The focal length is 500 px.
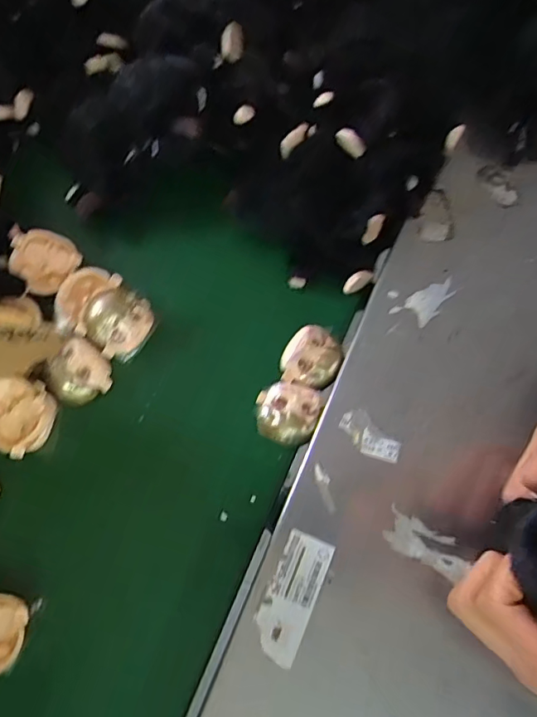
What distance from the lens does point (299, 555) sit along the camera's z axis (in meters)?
0.325

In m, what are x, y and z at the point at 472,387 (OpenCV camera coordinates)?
(0.152, 0.022, 0.371)

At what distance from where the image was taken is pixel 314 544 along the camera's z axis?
32.7 centimetres

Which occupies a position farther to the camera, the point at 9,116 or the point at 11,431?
the point at 9,116

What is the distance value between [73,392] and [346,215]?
0.819 ft

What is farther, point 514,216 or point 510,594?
point 514,216

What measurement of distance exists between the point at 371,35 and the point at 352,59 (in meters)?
0.023

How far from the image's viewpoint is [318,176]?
1.319 feet

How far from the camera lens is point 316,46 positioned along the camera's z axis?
39.0cm

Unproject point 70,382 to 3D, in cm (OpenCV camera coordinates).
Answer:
(-14.7, 1.8, 37.4)

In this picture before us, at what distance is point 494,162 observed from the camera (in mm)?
428

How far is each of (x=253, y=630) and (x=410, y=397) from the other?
0.191 m

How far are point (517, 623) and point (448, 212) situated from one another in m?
0.306

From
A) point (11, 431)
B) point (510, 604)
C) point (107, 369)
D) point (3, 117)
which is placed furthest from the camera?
point (3, 117)

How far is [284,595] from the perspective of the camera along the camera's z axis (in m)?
0.317

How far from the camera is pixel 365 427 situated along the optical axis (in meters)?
0.357

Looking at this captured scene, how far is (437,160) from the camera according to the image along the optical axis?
41.7 centimetres

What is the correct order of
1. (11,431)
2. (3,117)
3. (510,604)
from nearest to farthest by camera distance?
(510,604)
(11,431)
(3,117)

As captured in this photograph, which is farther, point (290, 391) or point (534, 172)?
point (534, 172)

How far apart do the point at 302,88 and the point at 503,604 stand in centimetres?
38.8

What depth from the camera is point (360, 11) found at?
388 millimetres

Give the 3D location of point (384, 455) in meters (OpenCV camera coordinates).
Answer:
(0.082, 0.068, 0.349)

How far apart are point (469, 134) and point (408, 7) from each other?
103mm
